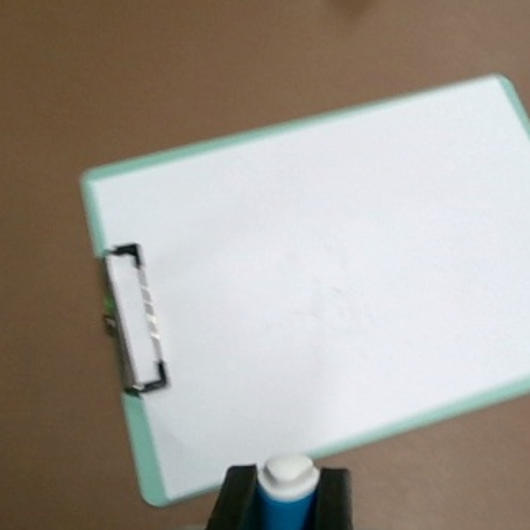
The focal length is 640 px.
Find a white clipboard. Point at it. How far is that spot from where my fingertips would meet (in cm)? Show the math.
Where the fingertips would meet: at (292, 509), depth ≈ 16.4 cm
White clipboard: at (374, 271), depth ≈ 40.6 cm
Ahead = object depth - fingertip depth = 40.6 - 16.4 = 24.2 cm
Right of the fingertips ≈ 3.7 cm
Down from the fingertips ≈ -6.4 cm
Straight-line distance = √(ahead² + right² + down²) = √(24.2² + 3.7² + (-6.4)²) = 25.3 cm
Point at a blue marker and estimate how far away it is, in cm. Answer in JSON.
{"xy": [287, 479], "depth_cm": 15.4}
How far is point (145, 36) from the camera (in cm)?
46.9
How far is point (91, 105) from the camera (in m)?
0.45
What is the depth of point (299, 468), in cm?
15.6
